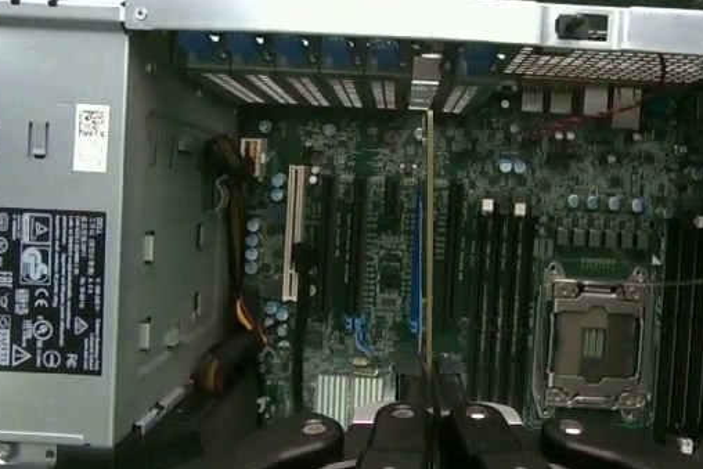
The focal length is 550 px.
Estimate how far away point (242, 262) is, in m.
0.35
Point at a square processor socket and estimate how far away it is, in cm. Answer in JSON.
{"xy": [598, 368], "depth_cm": 35.2}
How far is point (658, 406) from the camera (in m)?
0.35
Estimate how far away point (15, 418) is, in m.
0.21
